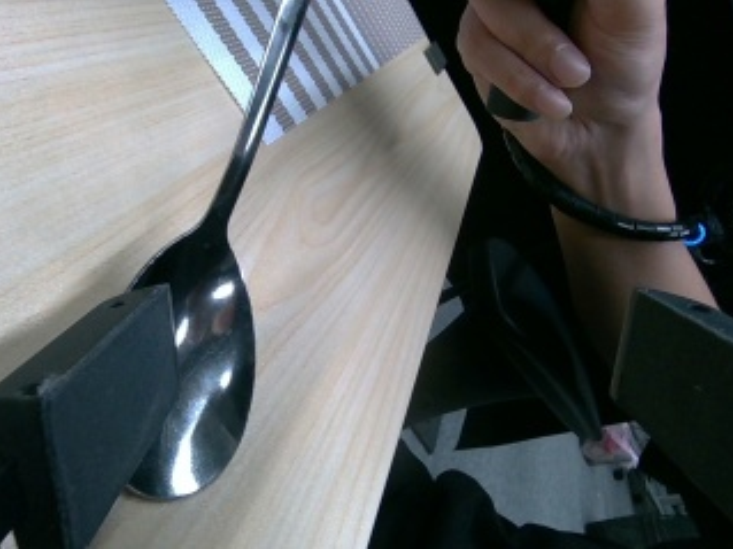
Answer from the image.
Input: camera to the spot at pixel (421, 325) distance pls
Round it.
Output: Roughly 0.21 m.
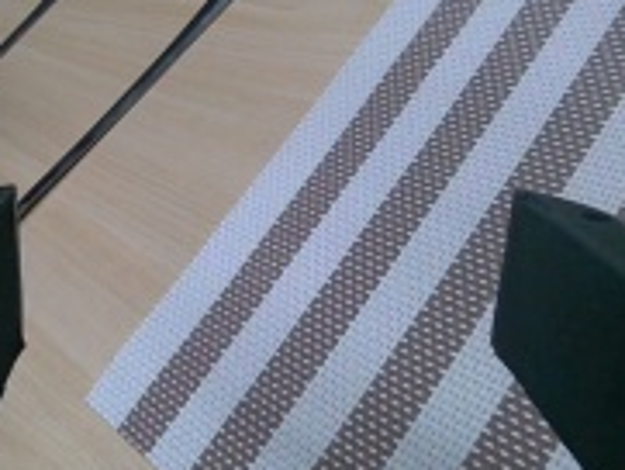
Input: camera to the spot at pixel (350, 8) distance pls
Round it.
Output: Roughly 0.22 m.
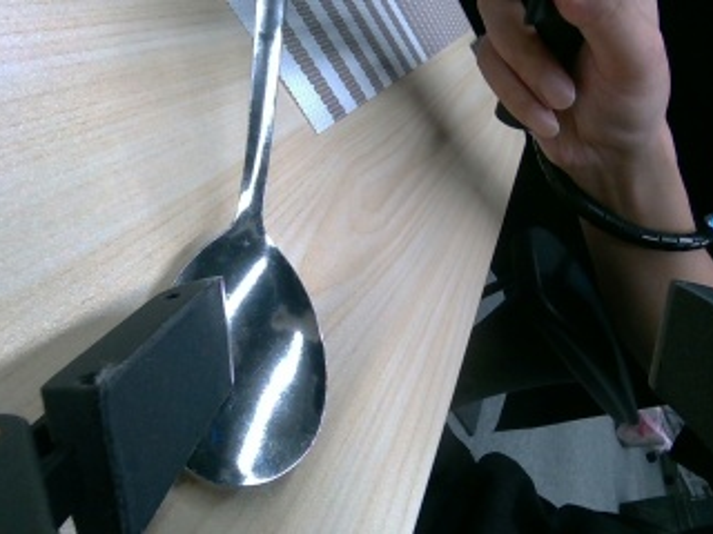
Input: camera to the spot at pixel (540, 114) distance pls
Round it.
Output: Roughly 0.22 m.
